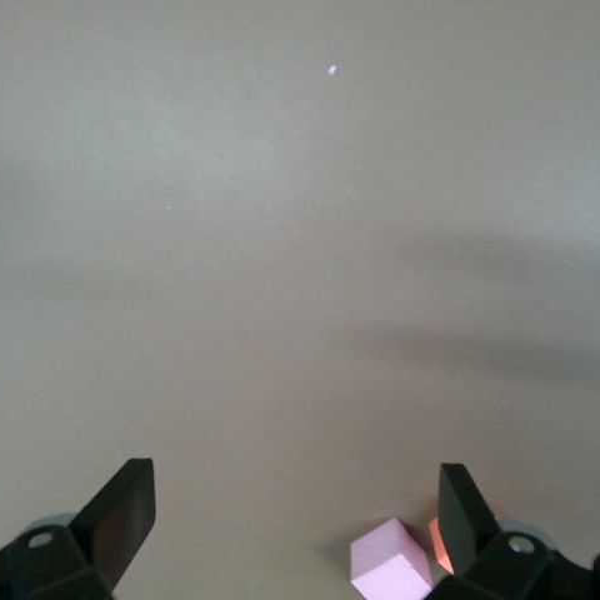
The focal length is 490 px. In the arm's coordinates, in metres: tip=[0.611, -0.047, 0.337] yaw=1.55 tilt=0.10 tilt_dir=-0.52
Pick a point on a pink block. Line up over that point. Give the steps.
Pink block: at (389, 563)
Spot straight below the gripper: (334, 306)
Gap right in the picture ≈ 0.054 m
Gap up in the picture ≈ -0.259 m
Picture right, in the arm's axes = (cos(yaw), sin(yaw)) = (cos(1.55), sin(1.55)) = (0.021, 1.000)
Picture up, in the arm's axes = (-sin(yaw), cos(yaw)) = (-1.000, 0.021)
Move = gap right · picture right + gap up · picture up = 0.054 · (0.021, 1.000) + (-0.259) · (-1.000, 0.021) = (0.260, 0.049) m
Goal = tip + move = (0.611, -0.047) + (0.260, 0.049) = (0.871, 0.002) m
Distance to move = √(0.260² + 0.049²) = 0.265 m
Lined up to begin with (within 0.02 m)? 0.265 ≥ 0.02, so no
